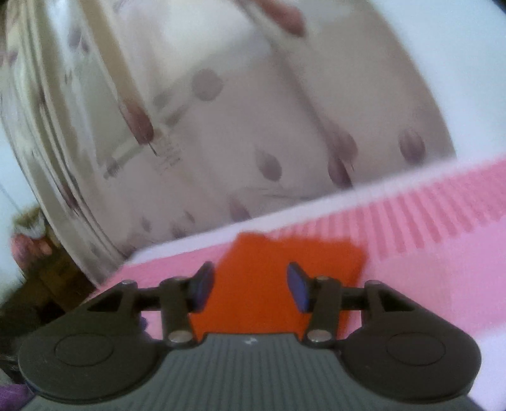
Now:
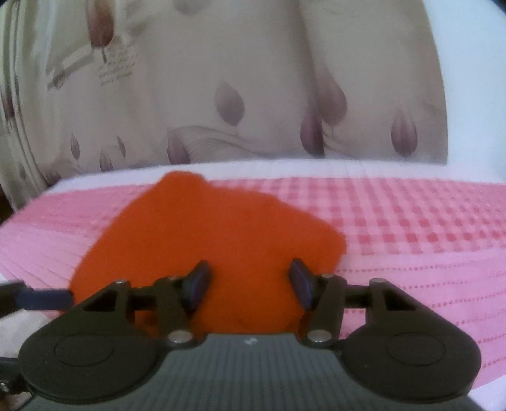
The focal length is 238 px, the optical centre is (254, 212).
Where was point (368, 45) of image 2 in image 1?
[356, 85]
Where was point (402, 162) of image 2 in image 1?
[415, 173]
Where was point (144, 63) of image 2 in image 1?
[188, 147]
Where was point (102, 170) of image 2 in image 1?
[175, 237]
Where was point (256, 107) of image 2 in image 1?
[289, 163]
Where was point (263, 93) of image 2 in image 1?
[291, 150]
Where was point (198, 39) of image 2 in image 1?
[225, 119]
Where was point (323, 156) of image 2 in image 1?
[351, 187]
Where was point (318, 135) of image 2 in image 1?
[344, 172]
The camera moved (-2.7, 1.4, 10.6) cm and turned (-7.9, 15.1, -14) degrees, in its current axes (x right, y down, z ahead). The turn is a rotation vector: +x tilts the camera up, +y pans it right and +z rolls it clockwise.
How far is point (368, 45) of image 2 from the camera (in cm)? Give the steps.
In image 1: (356, 85)
Lens distortion: too large to triangulate
Depth ≈ 26.1 cm
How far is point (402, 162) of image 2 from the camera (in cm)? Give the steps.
In image 1: (415, 173)
Lens distortion: too large to triangulate
Depth ≈ 34.9 cm
